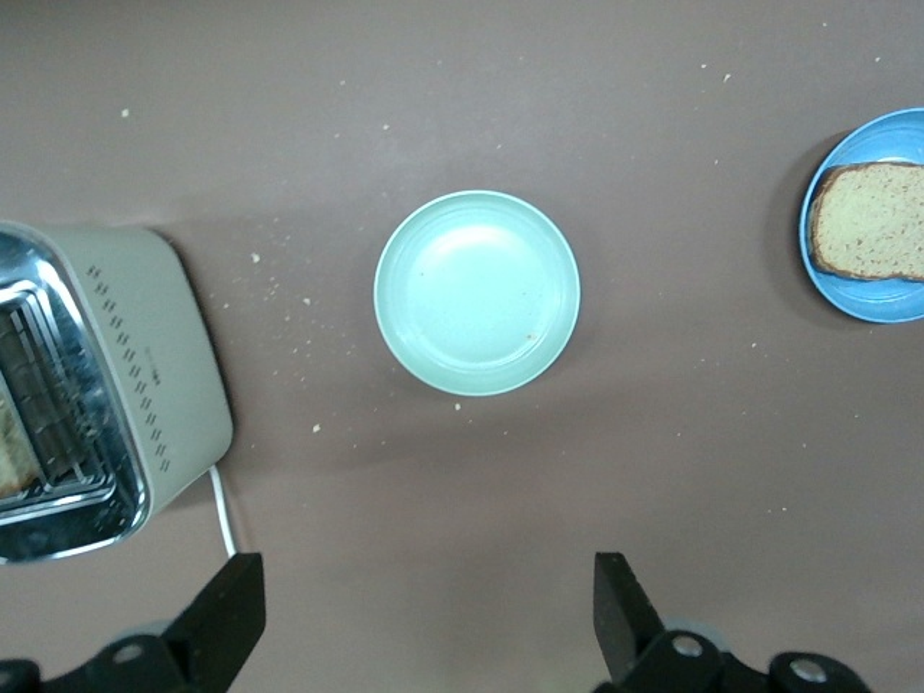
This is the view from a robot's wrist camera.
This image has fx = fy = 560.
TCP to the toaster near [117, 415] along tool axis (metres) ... 0.24
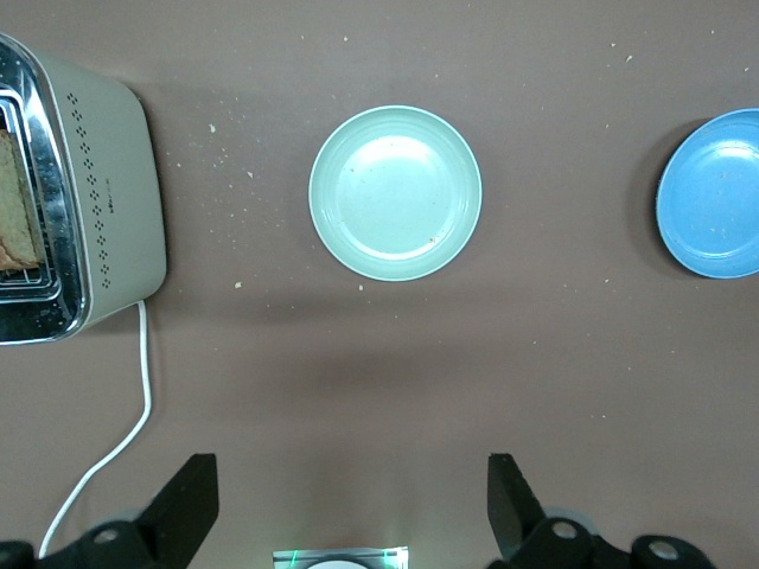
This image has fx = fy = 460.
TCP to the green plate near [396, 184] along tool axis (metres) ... 0.39
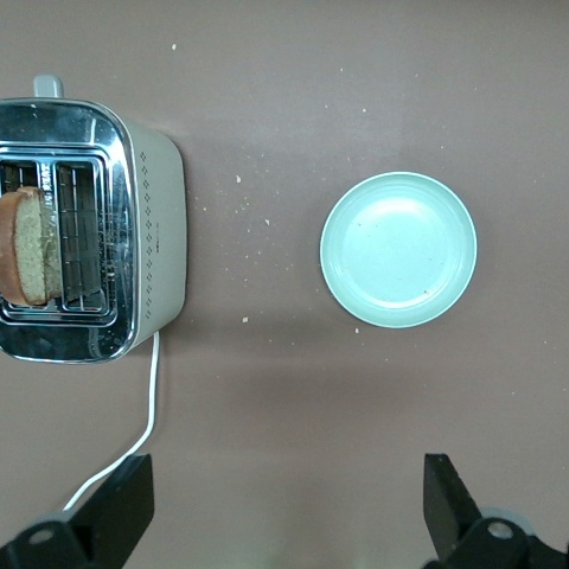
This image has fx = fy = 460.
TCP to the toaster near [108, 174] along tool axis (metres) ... 0.26
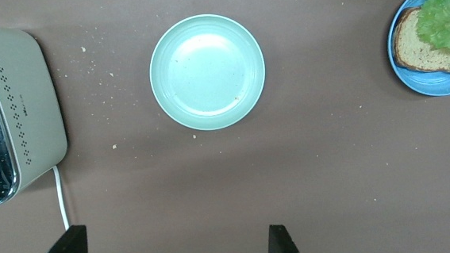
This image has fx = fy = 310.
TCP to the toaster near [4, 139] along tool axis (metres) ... 0.23
